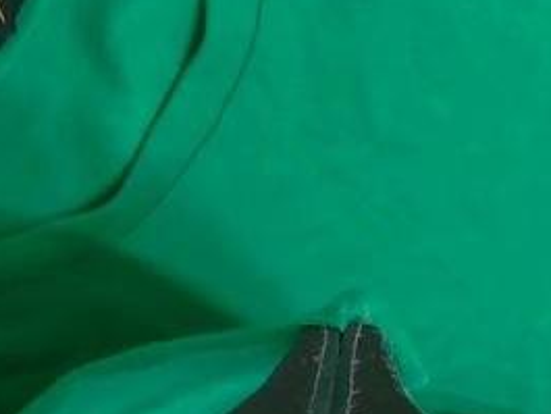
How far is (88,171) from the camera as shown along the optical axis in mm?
234

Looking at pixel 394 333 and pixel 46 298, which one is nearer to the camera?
pixel 46 298

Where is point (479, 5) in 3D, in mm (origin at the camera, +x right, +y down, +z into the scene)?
(77, -76, 306)

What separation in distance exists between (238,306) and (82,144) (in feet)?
0.293

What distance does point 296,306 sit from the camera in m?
0.309

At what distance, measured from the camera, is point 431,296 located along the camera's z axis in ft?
1.185

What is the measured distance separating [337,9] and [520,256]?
187mm

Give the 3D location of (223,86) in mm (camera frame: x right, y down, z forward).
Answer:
(-15, -36, 251)

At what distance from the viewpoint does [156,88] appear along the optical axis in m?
0.236

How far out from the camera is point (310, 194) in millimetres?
291

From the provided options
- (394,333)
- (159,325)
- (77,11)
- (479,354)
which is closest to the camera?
(77,11)

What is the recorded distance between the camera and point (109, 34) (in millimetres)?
221

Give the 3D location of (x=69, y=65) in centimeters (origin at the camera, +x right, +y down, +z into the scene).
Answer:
(-5.2, -3.6, 21.8)

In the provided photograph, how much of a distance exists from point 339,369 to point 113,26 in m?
0.136

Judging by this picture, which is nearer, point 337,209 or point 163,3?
point 163,3

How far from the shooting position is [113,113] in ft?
0.760

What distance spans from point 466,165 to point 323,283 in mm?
82

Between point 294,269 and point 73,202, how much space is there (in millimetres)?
95

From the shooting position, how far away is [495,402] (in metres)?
0.436

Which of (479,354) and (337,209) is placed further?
(479,354)

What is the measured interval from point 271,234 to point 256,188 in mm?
20

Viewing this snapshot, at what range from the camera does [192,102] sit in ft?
0.808

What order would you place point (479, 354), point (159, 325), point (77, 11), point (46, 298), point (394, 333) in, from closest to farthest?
point (77, 11) → point (46, 298) → point (159, 325) → point (394, 333) → point (479, 354)
